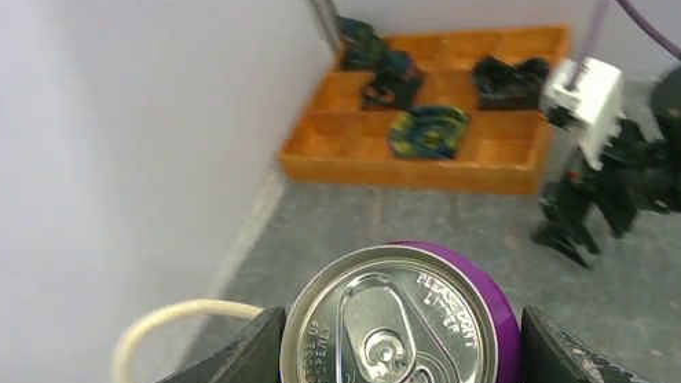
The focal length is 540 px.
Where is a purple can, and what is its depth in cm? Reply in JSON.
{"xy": [401, 352], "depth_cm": 12.8}
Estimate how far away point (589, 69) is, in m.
0.410
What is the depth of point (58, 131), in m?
0.485
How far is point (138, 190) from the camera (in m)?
0.565
